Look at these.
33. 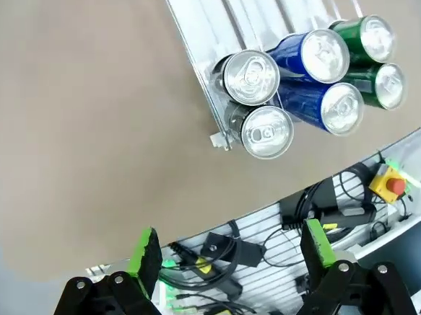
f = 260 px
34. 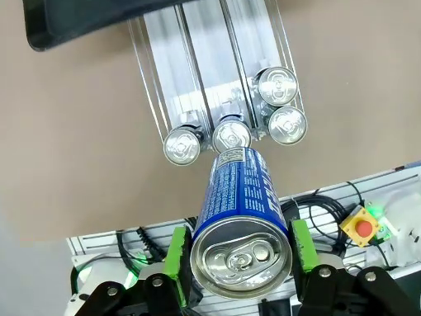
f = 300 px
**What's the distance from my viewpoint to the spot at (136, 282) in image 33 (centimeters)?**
Approximately 10.0 centimeters.

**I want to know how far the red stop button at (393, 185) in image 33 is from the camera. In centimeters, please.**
Somewhere near 49.3 centimeters.

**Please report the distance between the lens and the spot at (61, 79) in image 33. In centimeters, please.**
It's 31.8 centimeters away.

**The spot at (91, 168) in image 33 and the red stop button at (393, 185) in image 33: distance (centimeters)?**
Best guess: 60.7 centimeters.

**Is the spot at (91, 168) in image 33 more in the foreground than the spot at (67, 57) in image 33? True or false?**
False

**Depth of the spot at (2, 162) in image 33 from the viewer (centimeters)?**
Close to 34.0 centimeters.

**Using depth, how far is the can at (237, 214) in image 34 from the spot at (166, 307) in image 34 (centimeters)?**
About 5.3 centimeters, straight-line.

